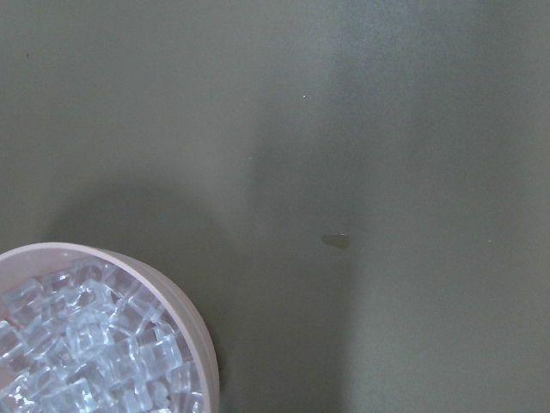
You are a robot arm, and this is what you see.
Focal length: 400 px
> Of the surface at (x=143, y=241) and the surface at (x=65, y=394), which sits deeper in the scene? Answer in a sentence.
Comparing the surface at (x=65, y=394) and the surface at (x=143, y=241), the more distant object is the surface at (x=143, y=241).
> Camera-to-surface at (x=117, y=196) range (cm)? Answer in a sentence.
The z-distance from the camera to the surface at (x=117, y=196) is 34.4 centimetres.
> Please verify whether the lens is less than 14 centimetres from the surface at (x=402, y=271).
nope
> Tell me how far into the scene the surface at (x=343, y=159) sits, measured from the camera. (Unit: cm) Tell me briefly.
The surface at (x=343, y=159) is at a depth of 30.9 centimetres.
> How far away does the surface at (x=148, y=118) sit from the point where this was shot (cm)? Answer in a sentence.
The estimated depth of the surface at (x=148, y=118) from the camera is 34.0 centimetres.
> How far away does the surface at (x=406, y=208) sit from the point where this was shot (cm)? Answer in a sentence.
In this image, the depth of the surface at (x=406, y=208) is roughly 30.0 centimetres.
